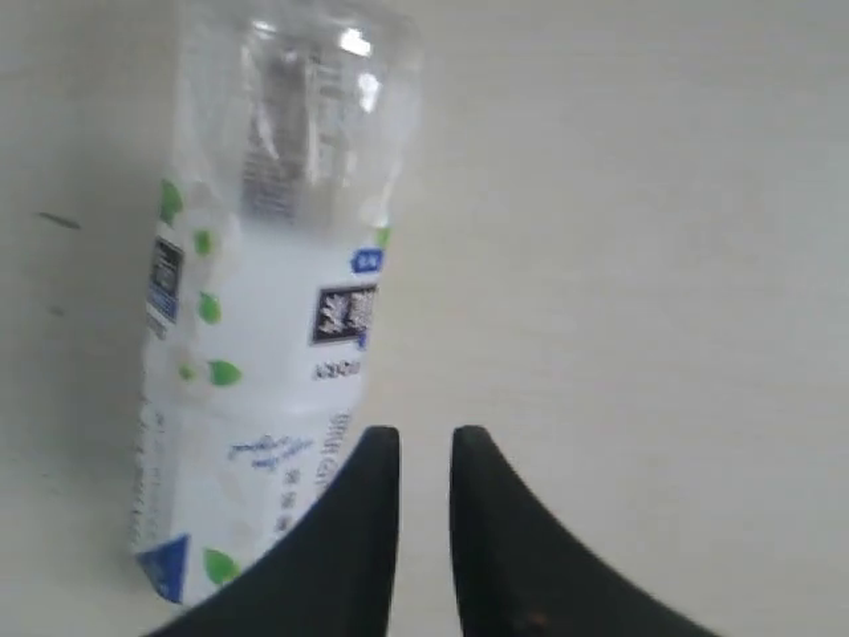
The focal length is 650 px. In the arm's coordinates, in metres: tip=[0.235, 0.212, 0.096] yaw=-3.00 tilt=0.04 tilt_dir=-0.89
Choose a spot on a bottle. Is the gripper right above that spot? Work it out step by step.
Bottle: at (267, 331)
Spot straight below the gripper: (424, 283)
Gap right in the image ≈ -0.040 m
Gap up in the image ≈ 0.006 m, after correcting for the viewing angle (in raw pixels, the point is below the landing spot)
Image right, in the arm's axes = (cos(yaw), sin(yaw)) = (cos(-3.00), sin(-3.00)) = (-0.990, -0.141)
Image up, in the arm's axes = (-sin(yaw), cos(yaw)) = (0.141, -0.990)
Move = gap right · image right + gap up · image up = -0.040 · (-0.990, -0.141) + 0.006 · (0.141, -0.990) = (0.040, 0.000) m
Target = tip + move = (0.235, 0.212) + (0.040, 0.000) = (0.275, 0.212) m
Distance to move = √(0.040² + 0.000²) = 0.040 m
Lined up (within 0.02 m)? 0.040 ≥ 0.02, so no
